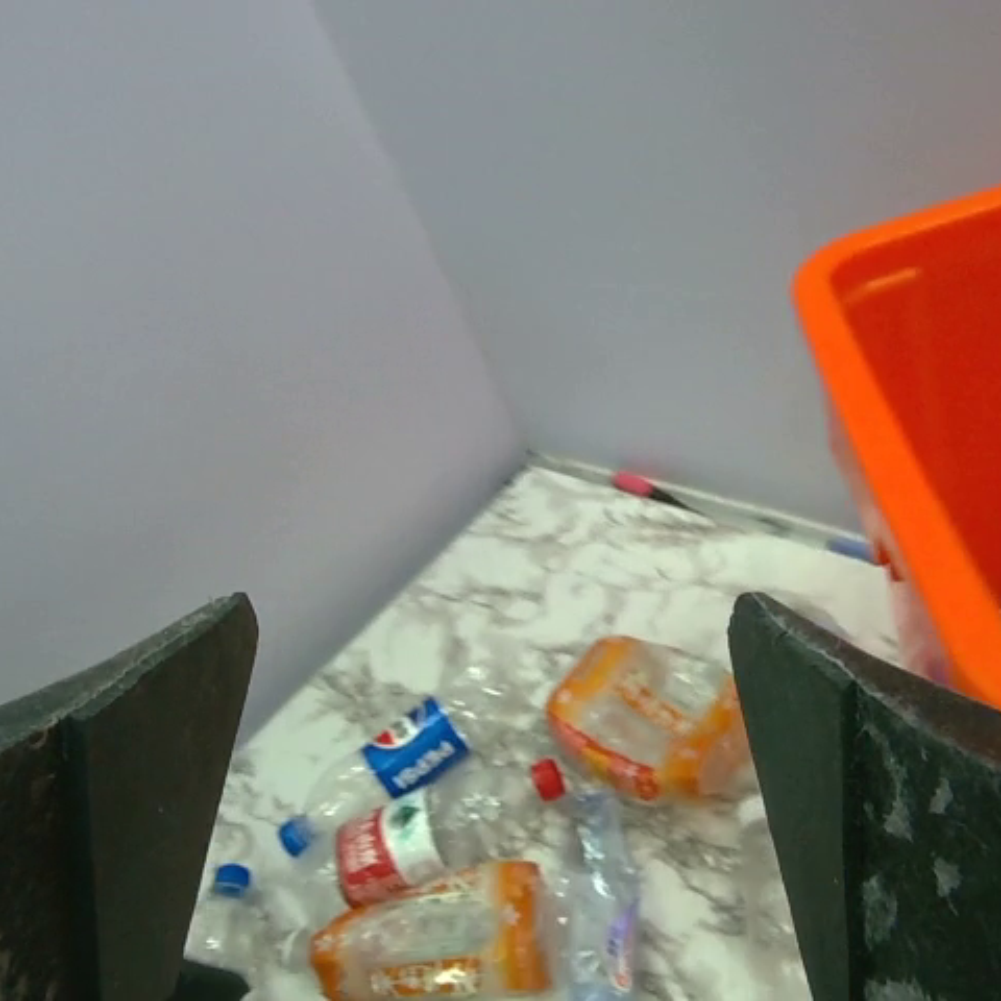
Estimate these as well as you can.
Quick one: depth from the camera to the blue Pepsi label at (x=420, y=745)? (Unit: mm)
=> 686 mm
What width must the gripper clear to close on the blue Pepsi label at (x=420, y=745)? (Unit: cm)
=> 8 cm
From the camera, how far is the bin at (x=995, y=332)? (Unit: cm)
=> 41 cm
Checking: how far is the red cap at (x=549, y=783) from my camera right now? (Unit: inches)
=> 25 in
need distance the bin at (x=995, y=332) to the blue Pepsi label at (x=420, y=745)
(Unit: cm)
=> 52 cm
